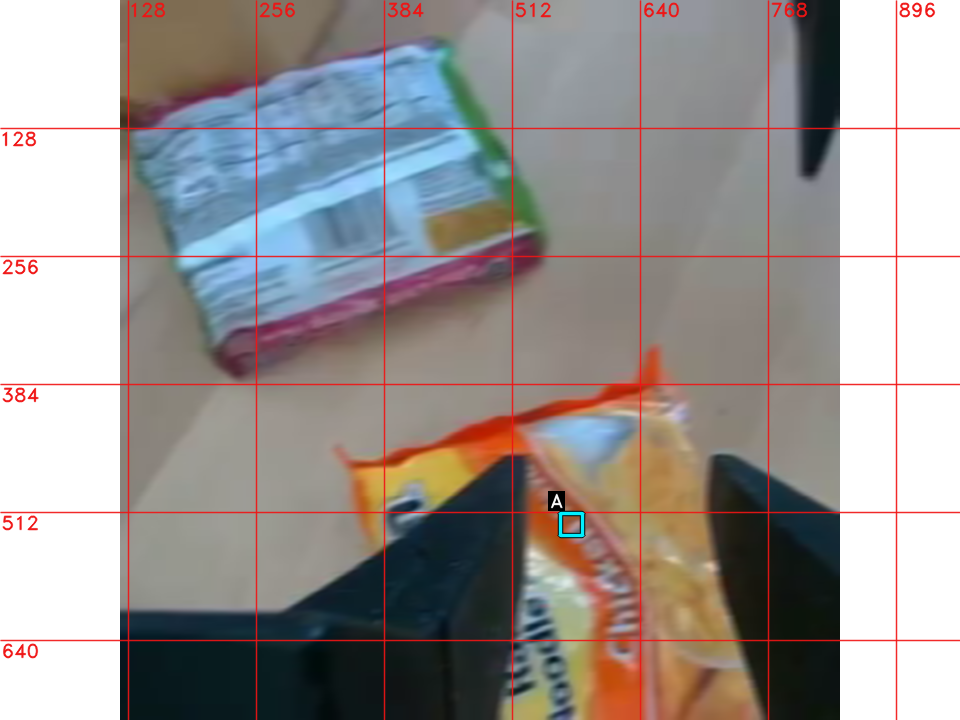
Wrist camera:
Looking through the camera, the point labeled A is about 203 millimeters away.
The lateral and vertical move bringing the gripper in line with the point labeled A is 6 millimeters left and 61 millimeters down.
